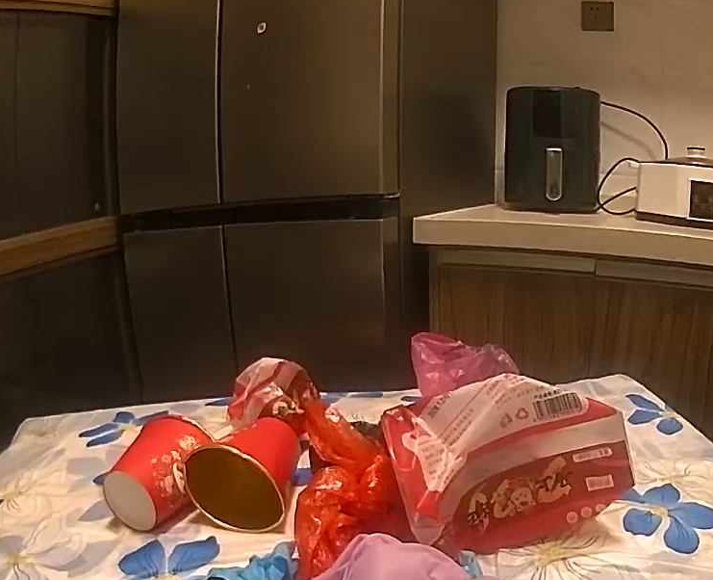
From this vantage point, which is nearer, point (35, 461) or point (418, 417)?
point (418, 417)

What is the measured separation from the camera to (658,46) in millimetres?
1341

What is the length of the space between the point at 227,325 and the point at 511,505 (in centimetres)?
96.6

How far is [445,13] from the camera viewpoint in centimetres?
119.4

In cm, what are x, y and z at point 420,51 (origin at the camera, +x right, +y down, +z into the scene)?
(10.4, -47.3, 110.5)

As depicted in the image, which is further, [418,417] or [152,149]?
[152,149]

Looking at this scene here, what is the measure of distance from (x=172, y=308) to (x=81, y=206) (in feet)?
1.33

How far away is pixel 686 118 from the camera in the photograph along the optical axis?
4.377ft

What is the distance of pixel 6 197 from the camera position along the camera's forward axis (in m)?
1.20

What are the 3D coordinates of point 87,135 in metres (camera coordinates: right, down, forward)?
(-0.707, -0.424, 1.403)

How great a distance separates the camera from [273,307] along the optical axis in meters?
1.18

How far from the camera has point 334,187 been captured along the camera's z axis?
1067 millimetres

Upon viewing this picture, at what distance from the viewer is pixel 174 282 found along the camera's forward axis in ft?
4.27

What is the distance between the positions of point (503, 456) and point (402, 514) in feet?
0.25

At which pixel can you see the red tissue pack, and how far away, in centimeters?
(519, 468), 35.2 centimeters

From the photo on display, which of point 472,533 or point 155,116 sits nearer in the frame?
point 472,533

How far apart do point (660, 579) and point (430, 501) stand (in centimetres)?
15.9

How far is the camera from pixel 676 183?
3.628ft
